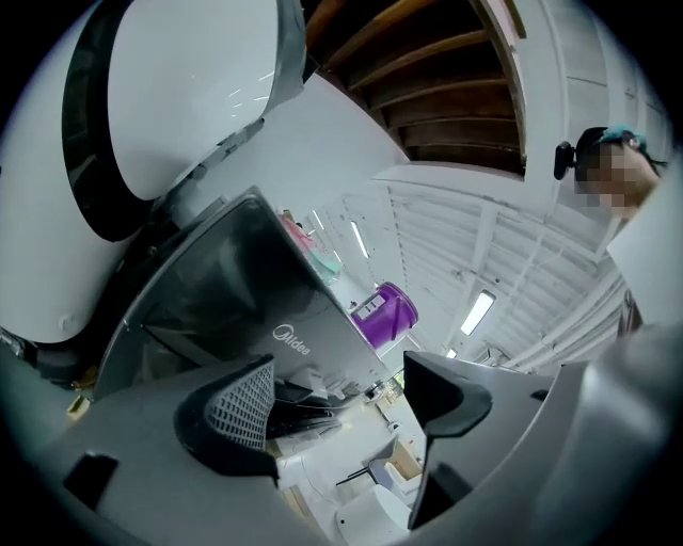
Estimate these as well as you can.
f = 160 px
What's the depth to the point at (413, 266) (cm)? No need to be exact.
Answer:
~318 cm.
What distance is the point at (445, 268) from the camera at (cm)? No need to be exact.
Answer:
~238 cm.
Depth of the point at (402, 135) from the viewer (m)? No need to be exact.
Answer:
~1.34 m.
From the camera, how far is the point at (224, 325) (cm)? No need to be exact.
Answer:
~10 cm.
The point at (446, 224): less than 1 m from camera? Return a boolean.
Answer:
False
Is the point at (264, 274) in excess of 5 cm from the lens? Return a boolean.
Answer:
True
